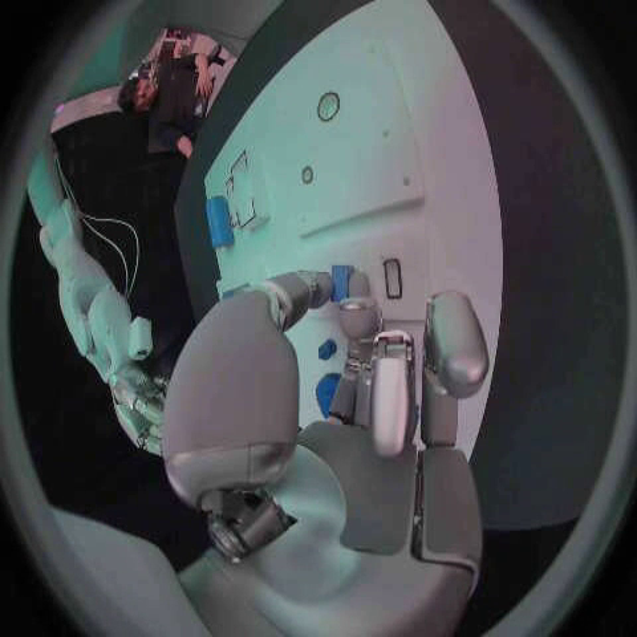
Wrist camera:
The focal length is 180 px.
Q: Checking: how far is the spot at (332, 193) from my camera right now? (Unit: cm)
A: Approximately 13.3 centimetres.
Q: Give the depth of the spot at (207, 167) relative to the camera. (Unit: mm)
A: Approximately 266 millimetres.
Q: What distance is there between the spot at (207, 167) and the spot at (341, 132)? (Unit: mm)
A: Approximately 307 millimetres.
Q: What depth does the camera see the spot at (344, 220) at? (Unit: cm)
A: Approximately 13.5 centimetres.
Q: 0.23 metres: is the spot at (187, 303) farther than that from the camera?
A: Yes.
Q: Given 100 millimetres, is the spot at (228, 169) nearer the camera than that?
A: No.
